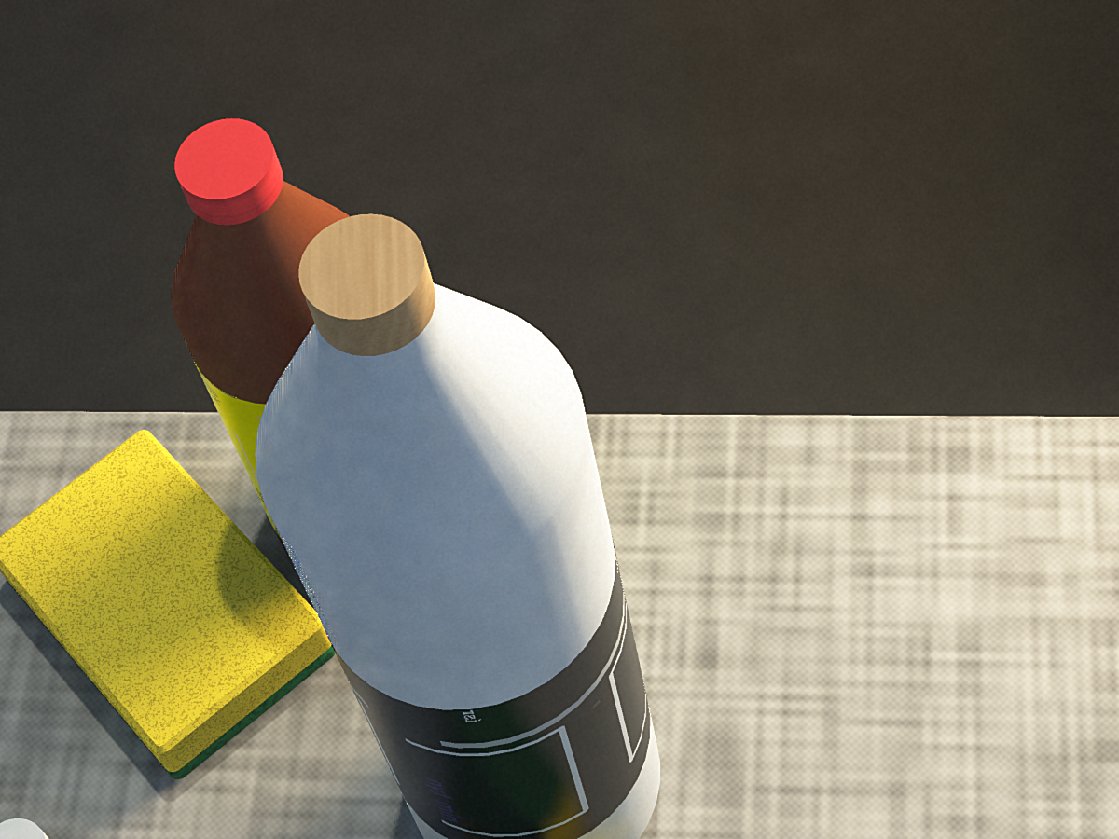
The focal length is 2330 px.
Q: how much further back is the sponge at x=163, y=602 compared to the spot at pixel x=493, y=541
Use feet.
A: Relative to the spot at pixel x=493, y=541, the sponge at x=163, y=602 is further back by 0.8 ft.
Q: How far is the spot at pixel x=493, y=541 away from the sponge at x=163, y=602 (feet)?
A: The straight-line distance between the spot at pixel x=493, y=541 and the sponge at x=163, y=602 is 0.9 ft.
Q: please estimate depth for the bottle at x=458, y=548
Use feet.
A: Measured from the camera, the bottle at x=458, y=548 is 1.9 ft away.
Q: Find the depth of the spot at pixel x=209, y=46. Use feet.
A: From the lens, the spot at pixel x=209, y=46 is about 6.8 ft away.
